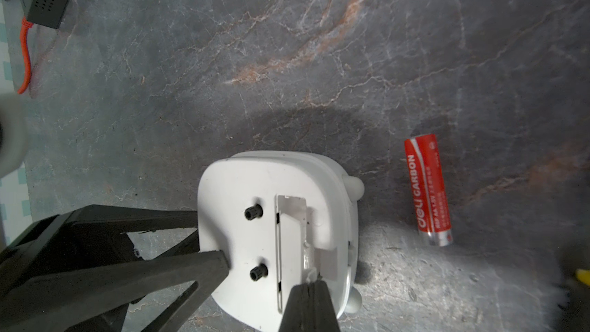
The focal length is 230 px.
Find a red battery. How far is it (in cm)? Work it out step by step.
Pixel: (423, 160)
Endpoints: (419, 136), (437, 245)
Span in the image = √((437 - 419)² + (245 - 136)²) = 110 px
Physical span ≈ 4.7 cm
Distance = focal length × physical span / span in the image = 230 × 4.7 / 110 = 9.8 cm
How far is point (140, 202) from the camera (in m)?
0.241
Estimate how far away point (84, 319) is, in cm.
9.8
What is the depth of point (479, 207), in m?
0.106
